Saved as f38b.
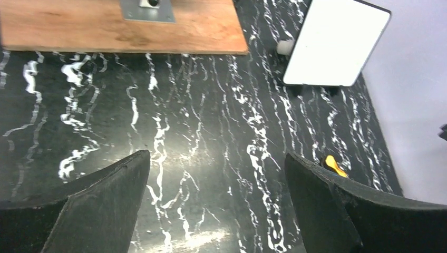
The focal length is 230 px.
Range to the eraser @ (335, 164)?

54.6 cm.

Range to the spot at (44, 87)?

33.6 cm.

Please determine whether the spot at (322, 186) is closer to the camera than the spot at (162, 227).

Yes.

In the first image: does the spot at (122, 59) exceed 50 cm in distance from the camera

No.

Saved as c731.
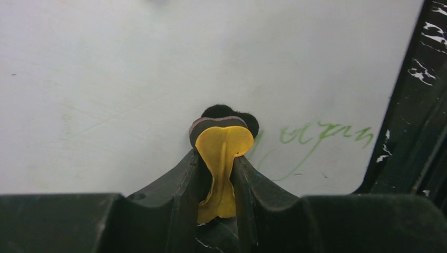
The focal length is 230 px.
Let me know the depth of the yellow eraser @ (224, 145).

12.4 cm.

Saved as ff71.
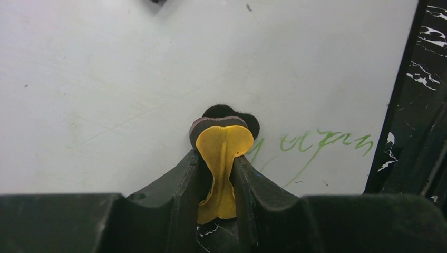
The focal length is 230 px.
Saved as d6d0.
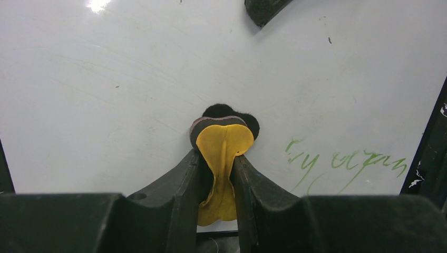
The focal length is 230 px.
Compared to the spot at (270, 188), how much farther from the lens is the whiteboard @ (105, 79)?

3.9 cm.

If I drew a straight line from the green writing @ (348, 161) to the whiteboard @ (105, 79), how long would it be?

17.2 cm.

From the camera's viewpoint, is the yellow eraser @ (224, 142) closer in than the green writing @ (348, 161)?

Yes.

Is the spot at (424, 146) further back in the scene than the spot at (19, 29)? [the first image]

Yes.

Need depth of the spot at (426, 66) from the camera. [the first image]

67.0 cm.

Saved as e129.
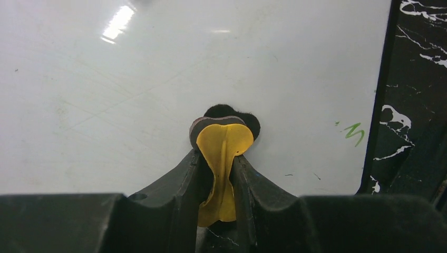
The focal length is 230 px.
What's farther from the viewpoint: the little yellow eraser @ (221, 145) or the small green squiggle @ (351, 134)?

The small green squiggle.

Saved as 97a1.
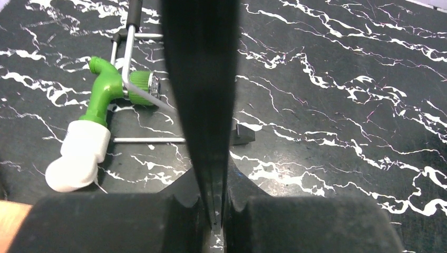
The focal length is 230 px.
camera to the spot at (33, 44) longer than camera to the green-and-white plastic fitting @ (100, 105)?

Yes.

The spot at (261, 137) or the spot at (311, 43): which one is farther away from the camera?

The spot at (311, 43).

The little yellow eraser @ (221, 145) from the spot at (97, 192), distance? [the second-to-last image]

9.8 cm.

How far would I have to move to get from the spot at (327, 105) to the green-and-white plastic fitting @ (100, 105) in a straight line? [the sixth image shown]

28.2 cm.

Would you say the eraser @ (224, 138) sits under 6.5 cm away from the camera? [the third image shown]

No.

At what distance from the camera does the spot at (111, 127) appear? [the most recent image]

26.0 cm.

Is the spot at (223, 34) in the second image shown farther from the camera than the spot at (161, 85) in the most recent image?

No.

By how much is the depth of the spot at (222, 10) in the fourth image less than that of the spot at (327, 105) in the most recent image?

18.7 cm.

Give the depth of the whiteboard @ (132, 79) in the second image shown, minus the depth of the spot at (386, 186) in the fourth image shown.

-5.8 cm.

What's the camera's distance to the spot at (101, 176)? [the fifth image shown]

15.1 cm.

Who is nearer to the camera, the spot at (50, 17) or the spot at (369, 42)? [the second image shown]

The spot at (50, 17).

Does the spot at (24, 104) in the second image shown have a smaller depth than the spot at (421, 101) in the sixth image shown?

Yes.

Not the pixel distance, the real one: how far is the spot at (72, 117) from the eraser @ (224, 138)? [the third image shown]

8.4 cm.

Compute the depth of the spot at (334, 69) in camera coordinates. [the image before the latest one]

14.4 cm.

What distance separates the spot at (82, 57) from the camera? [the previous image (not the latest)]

13.3 cm.

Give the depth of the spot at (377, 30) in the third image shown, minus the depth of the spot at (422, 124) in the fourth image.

-3.8 cm.

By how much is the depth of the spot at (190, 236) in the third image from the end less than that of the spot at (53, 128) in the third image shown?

2.6 cm.

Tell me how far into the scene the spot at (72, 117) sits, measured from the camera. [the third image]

12.3 cm.

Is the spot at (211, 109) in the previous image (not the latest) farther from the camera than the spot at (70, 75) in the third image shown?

Yes.

